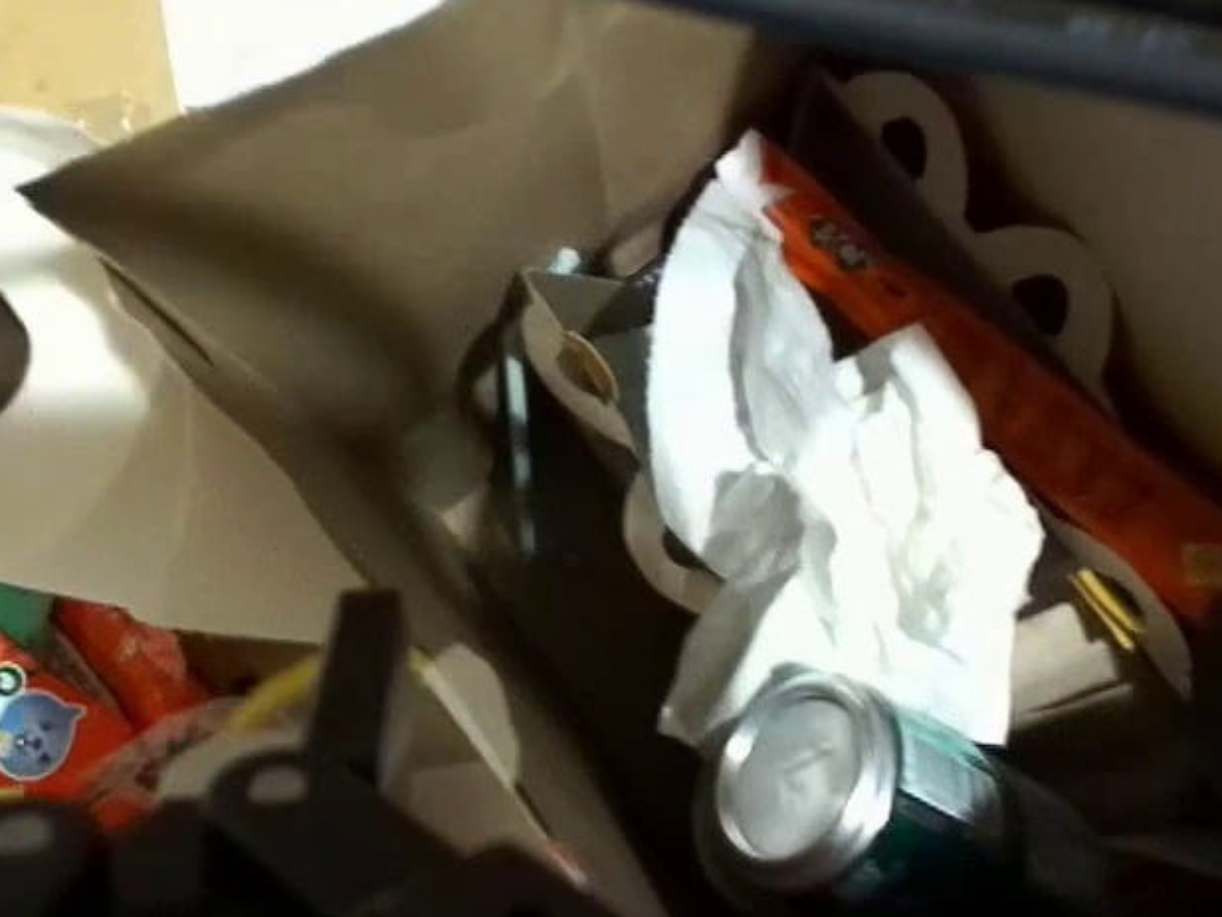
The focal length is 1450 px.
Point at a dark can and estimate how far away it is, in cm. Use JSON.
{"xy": [870, 822], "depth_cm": 33.4}
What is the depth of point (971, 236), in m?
0.409
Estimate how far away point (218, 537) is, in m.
0.384
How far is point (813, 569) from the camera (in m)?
0.360
